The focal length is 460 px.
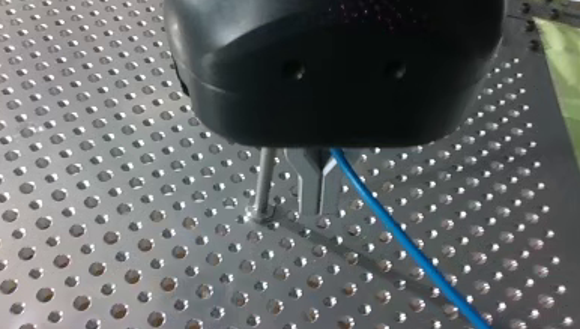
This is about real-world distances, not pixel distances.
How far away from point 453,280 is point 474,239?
0.04 m

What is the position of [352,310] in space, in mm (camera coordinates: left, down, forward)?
(-35, 83, 257)

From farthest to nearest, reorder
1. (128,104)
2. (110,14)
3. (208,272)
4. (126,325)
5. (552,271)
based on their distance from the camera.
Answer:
(110,14), (128,104), (552,271), (208,272), (126,325)

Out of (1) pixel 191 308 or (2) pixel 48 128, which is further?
(2) pixel 48 128

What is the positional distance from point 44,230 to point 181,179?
0.273 ft

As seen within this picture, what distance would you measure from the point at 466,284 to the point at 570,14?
35.1cm

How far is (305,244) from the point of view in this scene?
0.28 m

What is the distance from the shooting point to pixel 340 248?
0.918 feet

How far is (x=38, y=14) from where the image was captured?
369 mm

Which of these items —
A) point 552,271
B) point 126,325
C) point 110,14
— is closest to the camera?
point 126,325

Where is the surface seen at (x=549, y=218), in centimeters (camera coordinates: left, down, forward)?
(-17.7, 3.7, 31.4)

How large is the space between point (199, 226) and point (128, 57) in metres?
0.16

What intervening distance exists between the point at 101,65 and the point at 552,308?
1.138 ft

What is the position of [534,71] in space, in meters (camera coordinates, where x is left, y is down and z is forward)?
(-0.215, -0.082, 0.410)

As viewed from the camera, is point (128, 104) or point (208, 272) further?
point (128, 104)

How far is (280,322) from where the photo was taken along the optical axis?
9.74 inches

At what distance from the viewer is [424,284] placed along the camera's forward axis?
272mm

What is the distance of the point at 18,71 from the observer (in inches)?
13.07

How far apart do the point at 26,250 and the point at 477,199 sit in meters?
0.28

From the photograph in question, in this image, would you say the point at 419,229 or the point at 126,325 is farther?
the point at 419,229

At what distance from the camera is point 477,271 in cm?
28.3

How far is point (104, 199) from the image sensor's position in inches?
10.96

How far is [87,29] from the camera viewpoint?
0.37 m
